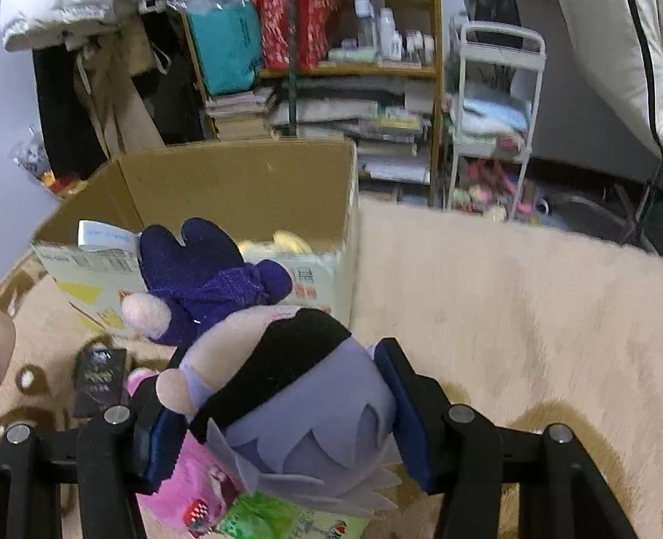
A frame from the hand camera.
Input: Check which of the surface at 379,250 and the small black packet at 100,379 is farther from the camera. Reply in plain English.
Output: The surface at 379,250, I'd say.
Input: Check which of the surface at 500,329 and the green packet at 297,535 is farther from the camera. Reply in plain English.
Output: The surface at 500,329, I'd say.
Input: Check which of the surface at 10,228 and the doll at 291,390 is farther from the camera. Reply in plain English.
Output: The surface at 10,228, I'd say.
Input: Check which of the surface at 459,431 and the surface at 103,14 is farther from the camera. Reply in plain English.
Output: The surface at 103,14, I'd say.
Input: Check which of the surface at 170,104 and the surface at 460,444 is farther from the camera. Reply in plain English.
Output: The surface at 170,104, I'd say.
